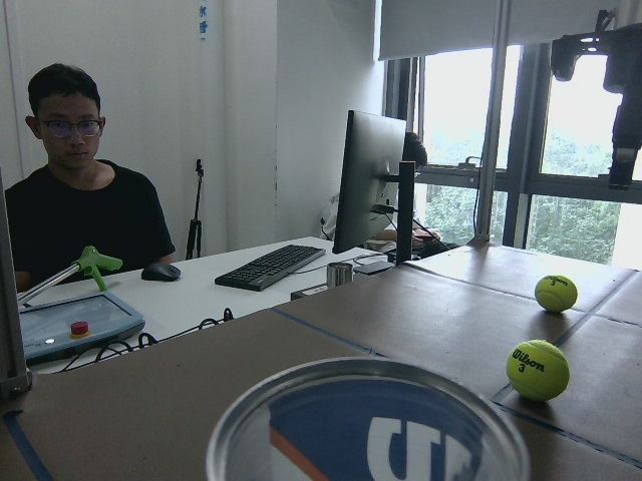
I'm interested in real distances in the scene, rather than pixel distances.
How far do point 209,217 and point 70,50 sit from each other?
108.0cm

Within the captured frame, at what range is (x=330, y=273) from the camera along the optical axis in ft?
3.296

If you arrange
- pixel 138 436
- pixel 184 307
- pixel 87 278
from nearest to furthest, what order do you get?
1. pixel 138 436
2. pixel 184 307
3. pixel 87 278

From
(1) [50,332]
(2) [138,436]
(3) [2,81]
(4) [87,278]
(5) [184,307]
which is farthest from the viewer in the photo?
(3) [2,81]

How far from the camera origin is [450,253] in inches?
48.54

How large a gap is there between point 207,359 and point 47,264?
2.940 feet

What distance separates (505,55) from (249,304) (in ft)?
3.055

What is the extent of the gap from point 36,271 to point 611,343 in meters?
1.341

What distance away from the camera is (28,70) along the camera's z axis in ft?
6.942

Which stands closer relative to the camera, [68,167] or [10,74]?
[68,167]

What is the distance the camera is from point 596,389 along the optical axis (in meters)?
0.570

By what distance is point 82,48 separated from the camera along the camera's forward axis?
7.420ft

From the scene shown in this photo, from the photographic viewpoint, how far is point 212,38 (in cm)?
246.9

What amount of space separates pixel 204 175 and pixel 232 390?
2298 millimetres

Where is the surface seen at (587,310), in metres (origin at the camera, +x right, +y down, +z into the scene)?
(0.478, 0.120, 0.837)

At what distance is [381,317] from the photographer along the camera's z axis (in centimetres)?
78.0

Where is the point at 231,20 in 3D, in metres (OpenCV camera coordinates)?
(-0.473, -1.169, 2.445)

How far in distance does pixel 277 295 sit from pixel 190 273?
12.86 inches

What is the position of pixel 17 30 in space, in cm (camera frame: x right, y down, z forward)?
(-134.8, -94.5, 205.4)

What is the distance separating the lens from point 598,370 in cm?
61.9

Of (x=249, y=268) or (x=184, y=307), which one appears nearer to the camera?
(x=184, y=307)

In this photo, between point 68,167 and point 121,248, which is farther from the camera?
point 121,248

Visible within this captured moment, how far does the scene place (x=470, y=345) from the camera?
0.684 meters
